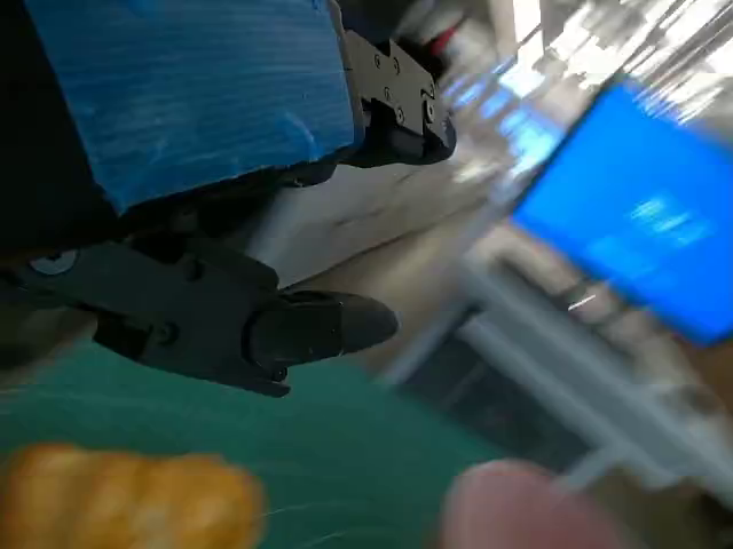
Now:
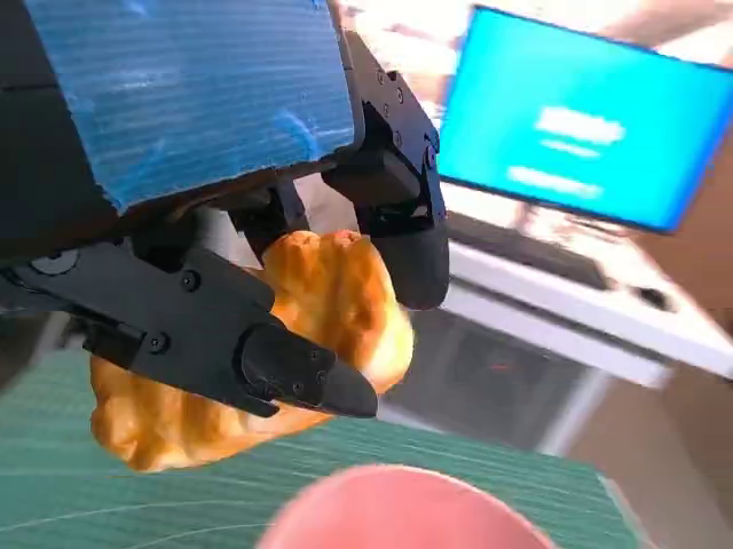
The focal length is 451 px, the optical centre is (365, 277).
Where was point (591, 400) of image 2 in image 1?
[582, 482]
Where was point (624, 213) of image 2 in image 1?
[681, 316]
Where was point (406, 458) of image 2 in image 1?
hidden
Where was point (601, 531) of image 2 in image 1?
out of view
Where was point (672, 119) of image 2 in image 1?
out of view
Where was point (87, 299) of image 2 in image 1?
on the gripper
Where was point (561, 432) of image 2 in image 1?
hidden
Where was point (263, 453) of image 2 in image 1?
[367, 424]
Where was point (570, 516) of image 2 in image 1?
out of view
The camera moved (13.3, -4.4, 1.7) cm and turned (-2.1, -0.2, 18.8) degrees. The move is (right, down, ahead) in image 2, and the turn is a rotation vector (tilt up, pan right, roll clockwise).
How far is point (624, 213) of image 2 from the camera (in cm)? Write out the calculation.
Match in image 1: (681, 316)
Lens distortion: small
Corrected for the turn = (681, 316) rotated by (2.1, 0.2, -18.8) degrees = (677, 195)
Parallax in x = 677 - 624 = 53 px
Pixels from centre = 677 - 365 = 312 px
Depth = (focal length · move right - pixels from centre · move ahead) / parallax = (451 · 13.3 - 312 · 1.7) / 53 = (5998.3 - 530.4) / 53 = 5467.9 / 53 = 103.2 cm
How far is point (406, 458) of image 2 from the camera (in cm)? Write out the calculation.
Match in image 1: hidden, so can't triangulate
Depth ≈ 43.9 cm
